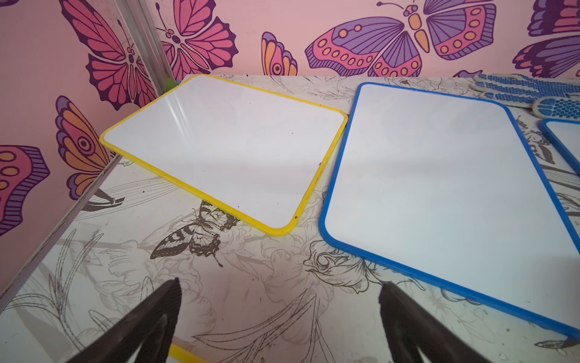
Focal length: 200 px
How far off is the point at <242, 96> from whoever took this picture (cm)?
About 34.3 centimeters from the camera.
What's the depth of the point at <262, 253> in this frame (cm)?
Depth: 18.0 centimeters.
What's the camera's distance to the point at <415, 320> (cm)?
I'd say 7.1 centimeters.
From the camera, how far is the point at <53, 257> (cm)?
About 18.3 centimeters from the camera.
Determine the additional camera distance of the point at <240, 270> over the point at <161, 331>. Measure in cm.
8.9 centimeters more distance.
